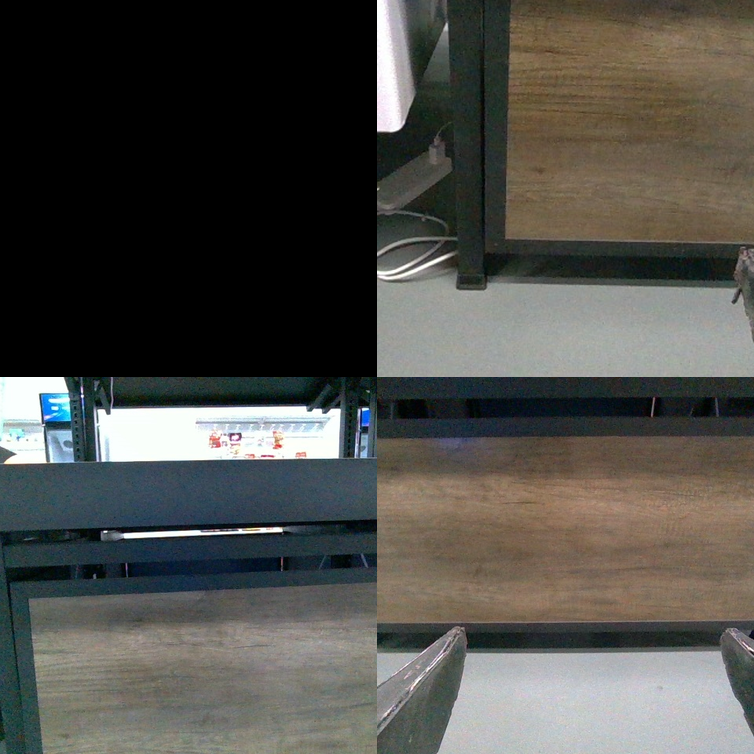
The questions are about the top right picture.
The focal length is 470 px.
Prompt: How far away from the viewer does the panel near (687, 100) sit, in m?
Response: 0.569

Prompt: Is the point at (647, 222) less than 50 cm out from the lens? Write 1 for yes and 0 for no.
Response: 0

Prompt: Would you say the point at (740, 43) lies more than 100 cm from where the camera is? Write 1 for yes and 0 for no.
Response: 0

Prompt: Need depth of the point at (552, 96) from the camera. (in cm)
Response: 55.2

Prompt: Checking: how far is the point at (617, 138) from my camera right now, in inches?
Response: 23.5

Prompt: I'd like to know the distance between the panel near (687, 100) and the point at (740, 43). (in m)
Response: 0.084

